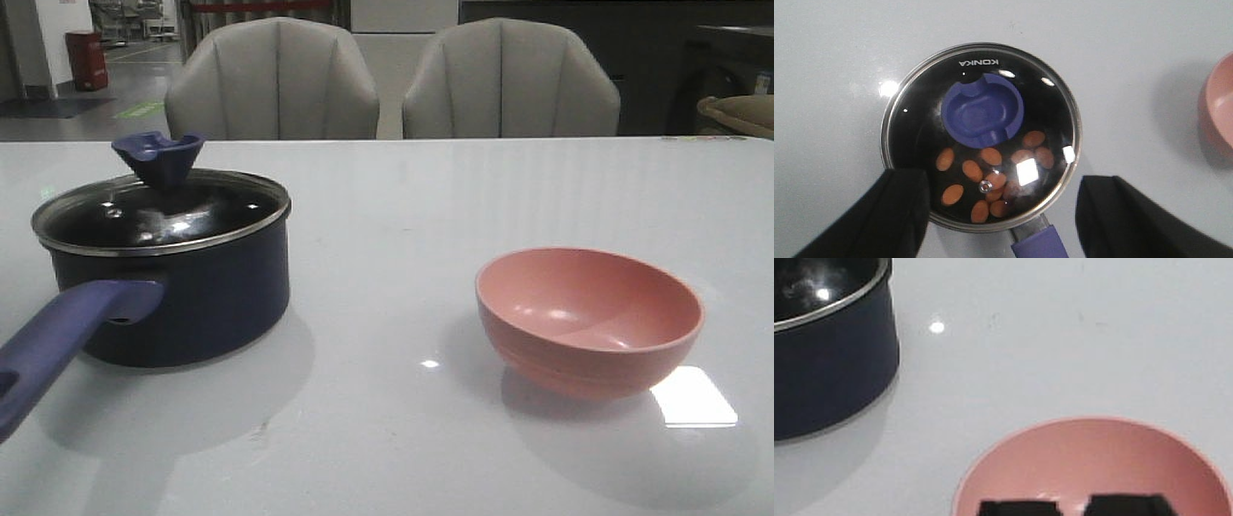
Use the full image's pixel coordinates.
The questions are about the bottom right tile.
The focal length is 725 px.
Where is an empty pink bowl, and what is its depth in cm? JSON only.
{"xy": [1097, 476], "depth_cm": 40.4}
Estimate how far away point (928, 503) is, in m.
0.43
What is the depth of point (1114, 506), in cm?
11.1
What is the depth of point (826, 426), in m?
0.48
